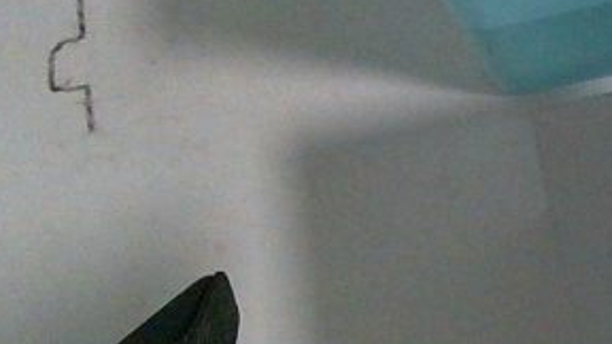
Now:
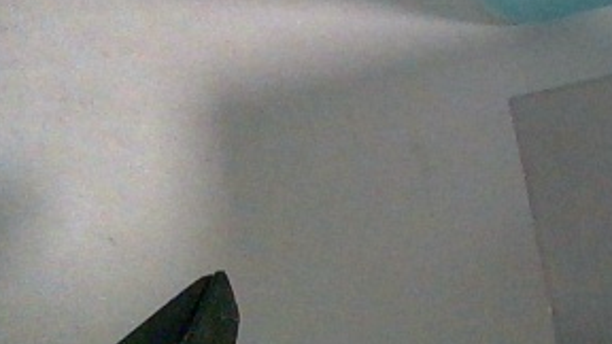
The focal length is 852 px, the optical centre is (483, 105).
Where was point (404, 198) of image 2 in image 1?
[436, 214]
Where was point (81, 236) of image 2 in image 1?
[194, 245]
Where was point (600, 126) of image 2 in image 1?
[579, 125]
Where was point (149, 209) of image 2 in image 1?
[247, 224]
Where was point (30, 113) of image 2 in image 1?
[155, 156]
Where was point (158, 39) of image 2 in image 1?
[254, 104]
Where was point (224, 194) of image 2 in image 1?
[303, 213]
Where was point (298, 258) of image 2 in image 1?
[358, 256]
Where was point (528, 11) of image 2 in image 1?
[524, 84]
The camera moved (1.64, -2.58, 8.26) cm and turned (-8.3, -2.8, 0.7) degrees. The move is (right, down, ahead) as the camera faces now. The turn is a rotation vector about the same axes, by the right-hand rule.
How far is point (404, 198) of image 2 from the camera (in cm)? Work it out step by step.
Same point in image 1: (436, 214)
Lens distortion: small
Without the rotation = (436, 214) rotated by (8.3, 2.8, -0.7) degrees = (479, 90)
Disparity in y = 90 - 198 = -108 px
Pixels from centre = 90 - 105 = -15 px
Depth = (focal length * move down - pixels from centre * move ahead) / disparity = (852 * (-2.58) - (-15) * 8.26) / (-108) = (-2198.16 - (-123.9)) / (-108) = -2074.26 / (-108) = 19.2 cm
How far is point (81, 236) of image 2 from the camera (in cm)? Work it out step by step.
Same point in image 1: (194, 245)
Lens distortion: small
Without the rotation = (194, 245) rotated by (8.3, 2.8, -0.7) degrees = (244, 122)
Disparity in x = 244 - 81 = 163 px
Pixels from centre = 244 - 483 = -239 px
Depth = (focal length * move right - pixels from centre * move ahead) / disparity = (852 * 1.64 - (-239) * 8.26) / 163 = (1397.28 - (-1974.14)) / 163 = 3371.42 / 163 = 20.7 cm
